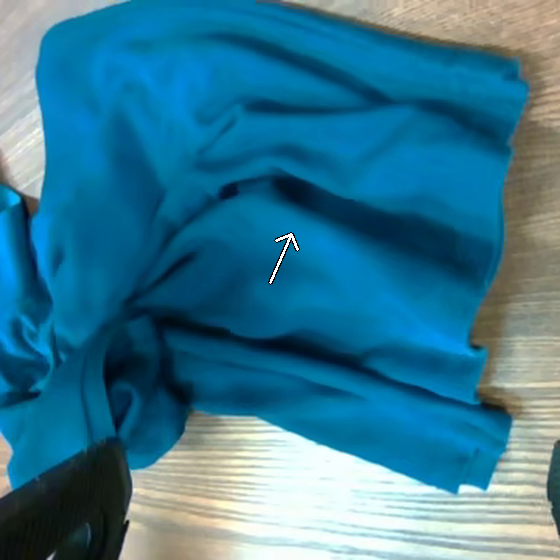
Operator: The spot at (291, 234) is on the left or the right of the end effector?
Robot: It's left for the spot at (291, 234).
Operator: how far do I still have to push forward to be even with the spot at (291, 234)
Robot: 202 millimeters more.
